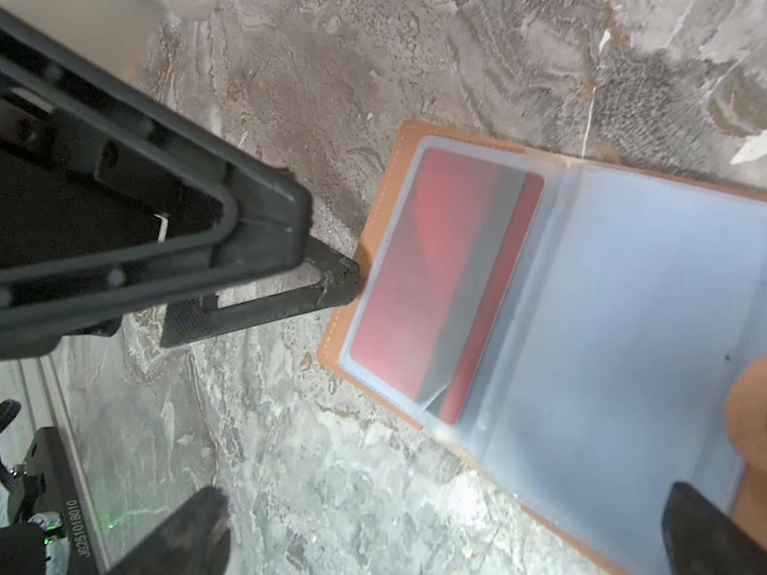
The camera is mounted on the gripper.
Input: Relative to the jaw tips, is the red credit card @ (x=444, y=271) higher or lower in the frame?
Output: Higher.
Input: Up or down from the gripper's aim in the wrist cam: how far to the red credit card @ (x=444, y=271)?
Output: Up by 10 mm.
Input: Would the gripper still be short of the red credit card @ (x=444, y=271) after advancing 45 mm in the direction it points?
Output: Yes.
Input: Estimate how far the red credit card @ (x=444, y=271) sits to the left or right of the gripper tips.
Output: Left by 3 mm.
